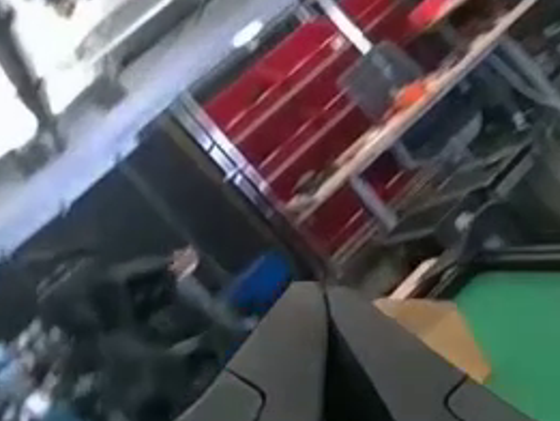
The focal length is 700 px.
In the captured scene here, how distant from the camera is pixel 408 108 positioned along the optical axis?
11.578 ft

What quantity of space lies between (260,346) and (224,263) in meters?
4.14

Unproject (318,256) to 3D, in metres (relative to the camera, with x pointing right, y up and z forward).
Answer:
(0.227, -0.273, 4.178)

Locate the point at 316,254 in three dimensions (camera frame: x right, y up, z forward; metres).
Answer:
(0.214, -0.260, 4.176)

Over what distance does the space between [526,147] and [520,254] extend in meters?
1.80

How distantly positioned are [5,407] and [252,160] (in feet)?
6.53

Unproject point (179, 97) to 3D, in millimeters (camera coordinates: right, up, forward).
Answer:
(-608, 677, 4144)

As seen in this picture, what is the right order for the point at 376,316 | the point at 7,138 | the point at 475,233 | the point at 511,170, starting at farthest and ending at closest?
1. the point at 7,138
2. the point at 511,170
3. the point at 475,233
4. the point at 376,316

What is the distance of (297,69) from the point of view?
415.3cm

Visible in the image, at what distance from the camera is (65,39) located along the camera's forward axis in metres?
3.87

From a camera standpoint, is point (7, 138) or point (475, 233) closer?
point (475, 233)

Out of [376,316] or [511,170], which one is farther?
[511,170]

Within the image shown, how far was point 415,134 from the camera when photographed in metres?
3.85

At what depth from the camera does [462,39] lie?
12.338ft

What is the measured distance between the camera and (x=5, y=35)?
3.08m

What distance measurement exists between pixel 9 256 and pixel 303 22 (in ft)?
7.26

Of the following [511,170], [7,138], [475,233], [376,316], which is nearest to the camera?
[376,316]

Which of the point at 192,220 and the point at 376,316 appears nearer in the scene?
the point at 376,316

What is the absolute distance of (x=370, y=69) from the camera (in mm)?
3795

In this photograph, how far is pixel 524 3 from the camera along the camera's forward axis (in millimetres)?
3253

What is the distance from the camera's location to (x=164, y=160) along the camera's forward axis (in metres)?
4.17

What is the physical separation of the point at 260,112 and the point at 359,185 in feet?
2.89

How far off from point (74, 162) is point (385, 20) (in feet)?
6.65
